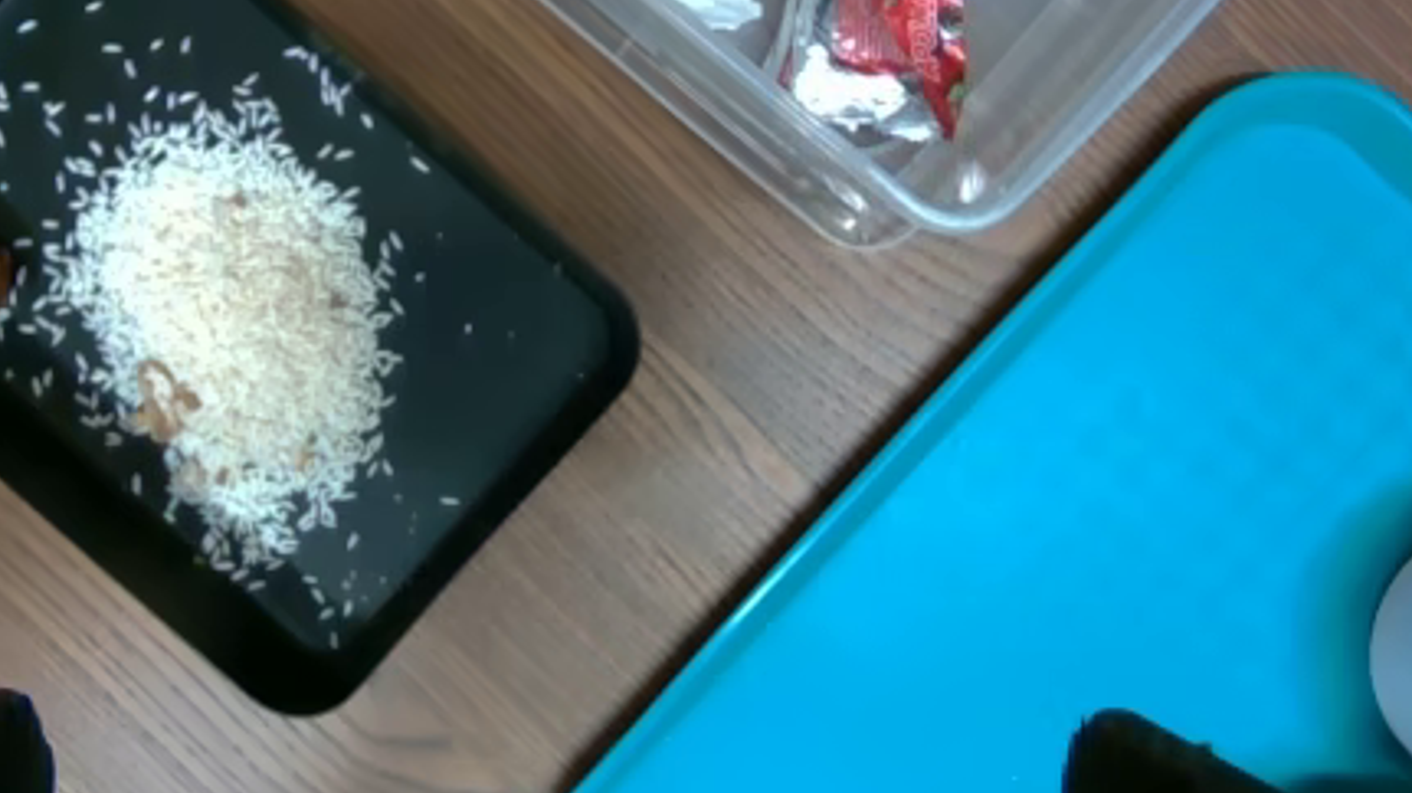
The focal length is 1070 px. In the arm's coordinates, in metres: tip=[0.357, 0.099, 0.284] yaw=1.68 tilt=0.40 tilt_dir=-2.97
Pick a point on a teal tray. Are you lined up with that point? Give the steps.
Teal tray: at (1289, 378)
Spot straight below the gripper: (578, 425)
Offset right in the picture ≈ 0.251 m
Offset up in the picture ≈ 0.021 m
Picture right, in the arm's axes = (cos(yaw), sin(yaw)) = (cos(1.68), sin(1.68)) = (-0.109, 0.994)
Picture up, in the arm's axes = (-sin(yaw), cos(yaw)) = (-0.994, -0.109)
Move = offset right × picture right + offset up × picture up = 0.251 × (-0.109, 0.994) + 0.021 × (-0.994, -0.109) = (-0.048, 0.247) m
Goal = tip + move = (0.357, 0.099) + (-0.048, 0.247) = (0.309, 0.346) m
Distance to move = √((-0.048)² + 0.247²) = 0.252 m
Lined up (within 0.02 m)? 0.252 ≥ 0.02, so no
